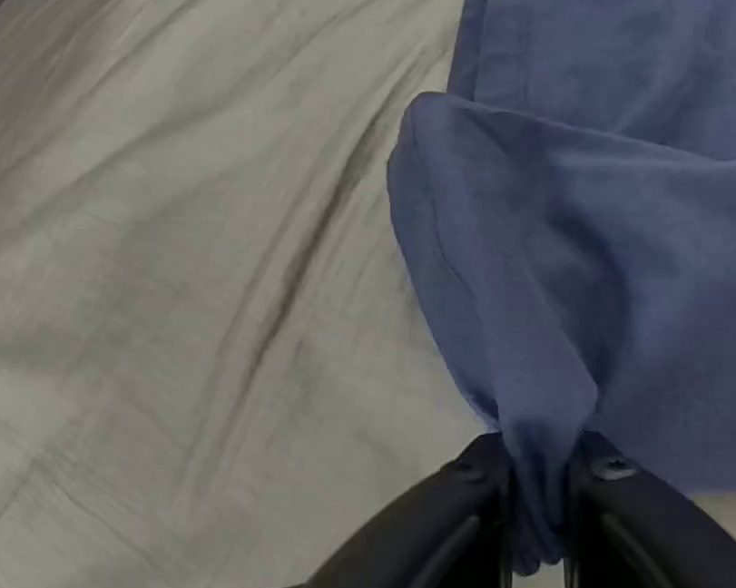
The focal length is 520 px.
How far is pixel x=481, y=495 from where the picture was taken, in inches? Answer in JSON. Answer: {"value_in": 3.4}
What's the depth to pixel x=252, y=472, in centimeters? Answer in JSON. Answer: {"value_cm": 15.3}
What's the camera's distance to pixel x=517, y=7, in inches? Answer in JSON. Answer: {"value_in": 7.1}
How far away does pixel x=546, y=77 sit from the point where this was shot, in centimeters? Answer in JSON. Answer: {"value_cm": 16.6}
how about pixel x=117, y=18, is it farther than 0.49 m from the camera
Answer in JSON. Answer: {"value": false}
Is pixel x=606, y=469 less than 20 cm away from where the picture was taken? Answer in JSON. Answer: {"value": true}
